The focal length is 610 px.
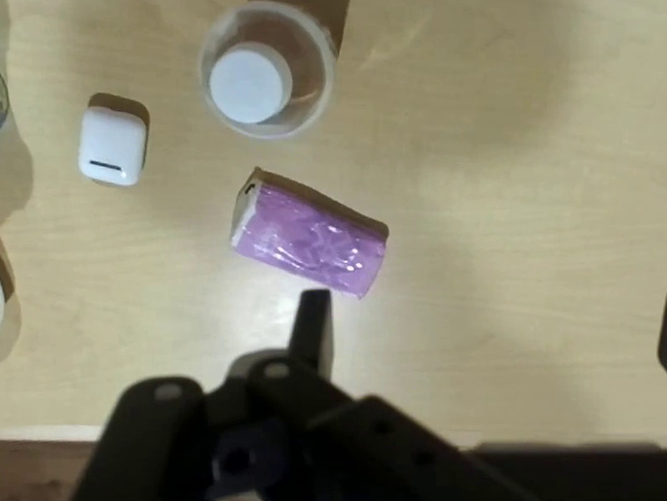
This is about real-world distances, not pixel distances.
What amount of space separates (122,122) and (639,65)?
38.2 centimetres

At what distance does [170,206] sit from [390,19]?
0.719 ft

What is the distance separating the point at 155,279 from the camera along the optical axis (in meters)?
0.513

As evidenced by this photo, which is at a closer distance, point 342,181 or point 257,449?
point 257,449

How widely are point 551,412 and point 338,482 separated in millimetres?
514

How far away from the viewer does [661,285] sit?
504 millimetres

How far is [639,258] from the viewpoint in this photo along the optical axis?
495 mm

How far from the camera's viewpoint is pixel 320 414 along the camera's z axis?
98 mm

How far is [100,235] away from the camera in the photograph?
0.500 meters

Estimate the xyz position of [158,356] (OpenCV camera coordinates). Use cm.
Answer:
(-14.8, 9.0, 53.7)

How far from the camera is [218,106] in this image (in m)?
0.277

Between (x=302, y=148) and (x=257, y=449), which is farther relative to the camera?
(x=302, y=148)

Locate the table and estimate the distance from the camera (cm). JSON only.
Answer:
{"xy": [559, 227], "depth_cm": 48.8}

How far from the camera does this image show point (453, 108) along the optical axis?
1.498ft

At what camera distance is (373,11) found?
0.434 metres

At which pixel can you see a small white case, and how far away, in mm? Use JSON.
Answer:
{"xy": [113, 145], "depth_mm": 454}

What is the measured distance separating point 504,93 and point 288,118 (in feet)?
0.759

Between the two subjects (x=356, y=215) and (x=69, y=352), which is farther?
(x=69, y=352)

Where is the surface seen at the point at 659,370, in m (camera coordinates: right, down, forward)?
(0.298, 0.109, 0.534)

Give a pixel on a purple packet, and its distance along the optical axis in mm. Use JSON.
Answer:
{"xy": [312, 239], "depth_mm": 475}
